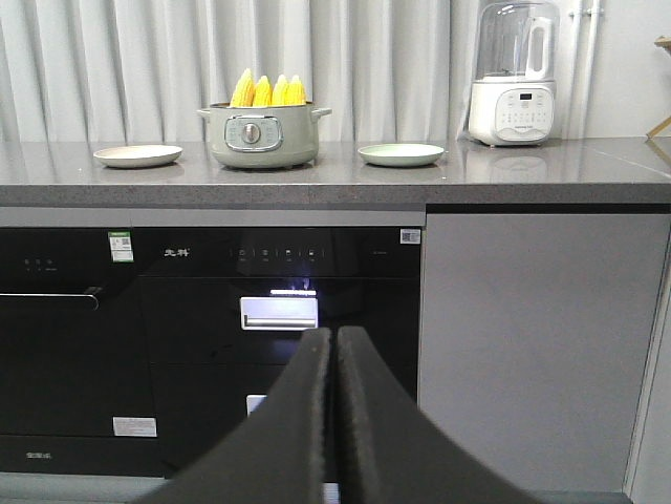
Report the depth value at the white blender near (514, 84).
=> 136 cm
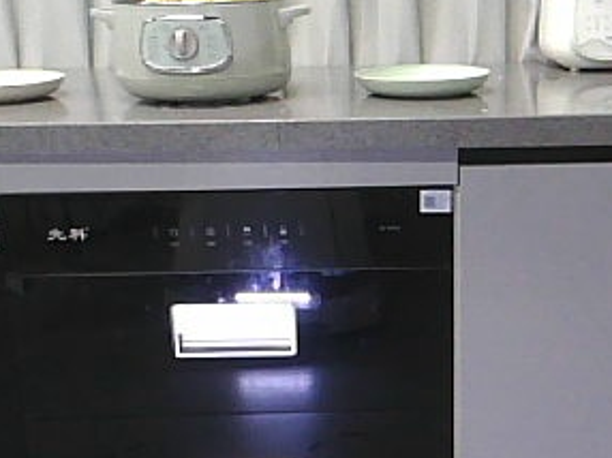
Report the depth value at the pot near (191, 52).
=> 139 cm
